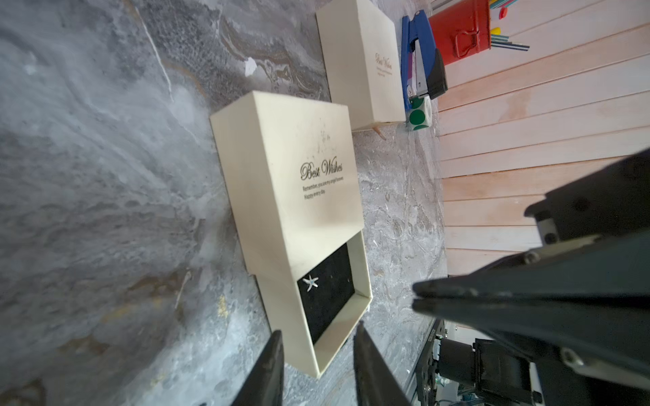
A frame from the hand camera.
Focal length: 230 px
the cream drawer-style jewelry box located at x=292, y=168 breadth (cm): 8
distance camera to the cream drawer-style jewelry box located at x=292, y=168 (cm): 10
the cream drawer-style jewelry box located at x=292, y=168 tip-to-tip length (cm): 14
